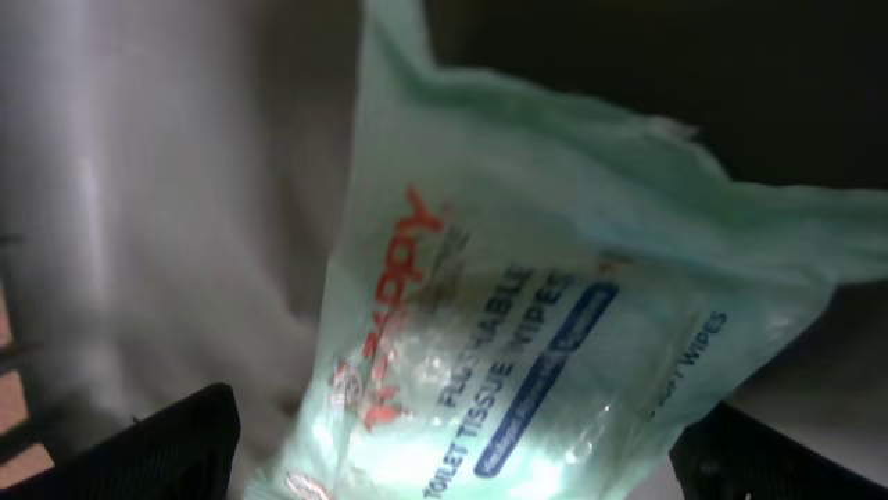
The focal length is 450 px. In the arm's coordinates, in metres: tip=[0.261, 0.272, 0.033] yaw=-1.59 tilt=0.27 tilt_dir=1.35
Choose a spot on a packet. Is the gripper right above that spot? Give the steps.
Packet: pixel (572, 282)
Spot straight below the gripper: (443, 410)
Error right in the picture ≈ 0.022 m
Error up in the picture ≈ 0.034 m
Picture right, in the arm's axes = (cos(yaw), sin(yaw)) = (cos(-1.59), sin(-1.59)) = (-0.019, -1.000)
Picture up, in the arm's axes = (-sin(yaw), cos(yaw)) = (1.000, -0.019)
Move = error right · picture right + error up · picture up = 0.022 · (-0.019, -1.000) + 0.034 · (1.000, -0.019) = (0.034, -0.023) m
Target = tip + move = (0.261, 0.272) + (0.034, -0.023) = (0.295, 0.249) m
Distance to move = √(0.034² + (-0.023)²) = 0.041 m
Lined up (within 0.02 m)? 0.041 ≥ 0.02, so no
